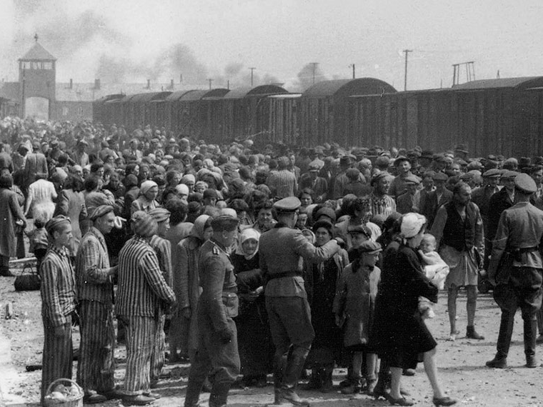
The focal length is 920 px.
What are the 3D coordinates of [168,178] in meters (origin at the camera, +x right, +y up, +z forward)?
(-1.54, 0.38, 13.78)

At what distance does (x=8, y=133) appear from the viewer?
4194 centimetres

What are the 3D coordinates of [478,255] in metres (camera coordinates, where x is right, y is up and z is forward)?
(2.30, -0.58, 10.23)

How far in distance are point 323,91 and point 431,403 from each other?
86.7ft

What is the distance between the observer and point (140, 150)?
26073 mm

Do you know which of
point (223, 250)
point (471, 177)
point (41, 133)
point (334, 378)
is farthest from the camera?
point (41, 133)

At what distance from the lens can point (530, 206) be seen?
8.99 m

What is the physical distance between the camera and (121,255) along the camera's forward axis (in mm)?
7776

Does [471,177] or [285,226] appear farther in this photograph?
[471,177]

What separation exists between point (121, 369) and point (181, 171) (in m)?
7.56

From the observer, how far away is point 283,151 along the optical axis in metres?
25.2

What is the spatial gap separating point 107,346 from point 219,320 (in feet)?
4.60

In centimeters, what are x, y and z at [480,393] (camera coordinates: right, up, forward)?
(184, -168, 810)

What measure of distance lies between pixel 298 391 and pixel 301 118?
26358mm

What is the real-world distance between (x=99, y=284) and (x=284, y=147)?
19014 millimetres

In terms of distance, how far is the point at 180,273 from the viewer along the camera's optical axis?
8455mm

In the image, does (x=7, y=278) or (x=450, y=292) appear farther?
(x=7, y=278)

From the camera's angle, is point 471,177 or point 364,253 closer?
point 364,253

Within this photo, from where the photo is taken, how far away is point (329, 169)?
57.2 ft

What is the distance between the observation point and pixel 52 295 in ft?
24.9

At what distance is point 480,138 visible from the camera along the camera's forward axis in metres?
25.8

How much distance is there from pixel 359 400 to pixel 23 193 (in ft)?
47.2

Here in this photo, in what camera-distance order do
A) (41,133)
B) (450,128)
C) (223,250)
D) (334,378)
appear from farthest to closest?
(41,133), (450,128), (334,378), (223,250)
